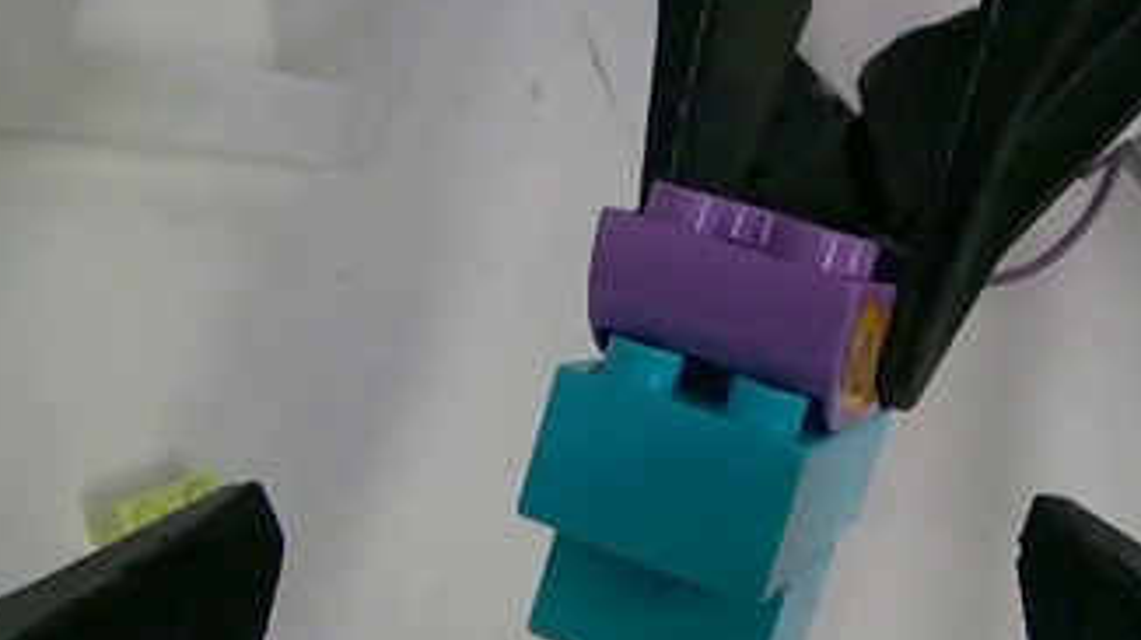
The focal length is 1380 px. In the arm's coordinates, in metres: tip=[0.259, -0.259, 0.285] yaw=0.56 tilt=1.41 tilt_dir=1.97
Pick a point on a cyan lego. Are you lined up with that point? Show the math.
Cyan lego: pixel (712, 494)
Spot straight below the gripper: (641, 517)
Gap right in the image ≈ 0.005 m
Gap up in the image ≈ 0.002 m
Image right, in the arm's axes = (cos(yaw), sin(yaw)) = (cos(0.56), sin(0.56)) = (0.847, 0.531)
Image up, in the arm's axes = (-sin(yaw), cos(yaw)) = (-0.531, 0.847)
Move = gap right · image right + gap up · image up = 0.005 · (0.847, 0.531) + 0.002 · (-0.531, 0.847) = (0.003, 0.004) m
Target = tip + move = (0.259, -0.259) + (0.003, 0.004) = (0.262, -0.255) m
Length of the move = √(0.003² + 0.004²) = 0.005 m
Lined up (within 0.02 m)? 0.005 < 0.02, so yes
